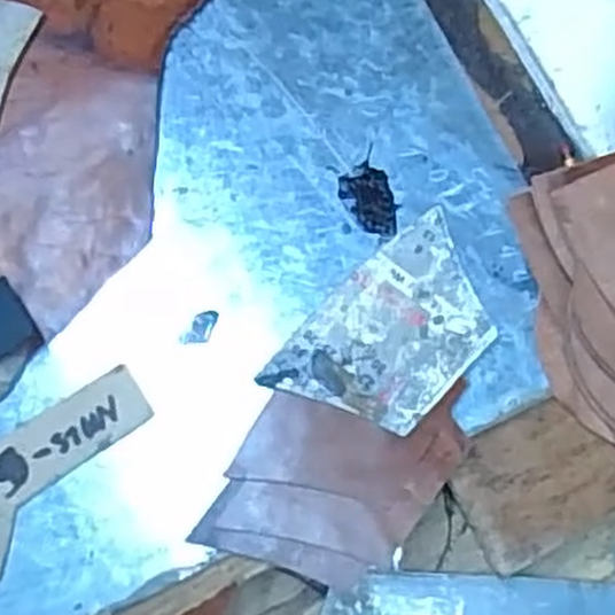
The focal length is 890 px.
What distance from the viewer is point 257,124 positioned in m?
0.467

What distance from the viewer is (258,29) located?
0.483 m

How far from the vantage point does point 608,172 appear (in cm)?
39.8

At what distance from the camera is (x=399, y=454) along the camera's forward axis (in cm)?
41.3

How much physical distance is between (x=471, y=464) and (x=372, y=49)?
0.740 feet

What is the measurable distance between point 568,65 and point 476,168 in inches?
2.93

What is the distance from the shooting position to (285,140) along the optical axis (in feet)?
1.526

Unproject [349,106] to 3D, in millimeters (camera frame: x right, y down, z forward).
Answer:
(22, -109, 469)

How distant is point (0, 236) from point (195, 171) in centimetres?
9.8

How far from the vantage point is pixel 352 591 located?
428 mm

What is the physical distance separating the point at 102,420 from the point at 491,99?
255mm

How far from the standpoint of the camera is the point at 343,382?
1.387 feet

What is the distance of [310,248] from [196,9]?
150 millimetres

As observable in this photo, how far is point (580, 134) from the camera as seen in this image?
442 mm

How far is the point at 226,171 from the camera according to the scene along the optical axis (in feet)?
1.513

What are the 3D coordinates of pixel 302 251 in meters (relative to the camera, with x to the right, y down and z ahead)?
(-0.002, -0.029, 0.449)

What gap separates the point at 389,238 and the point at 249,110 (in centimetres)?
10.2

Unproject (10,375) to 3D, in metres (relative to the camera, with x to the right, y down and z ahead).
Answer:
(-0.135, 0.030, 0.435)
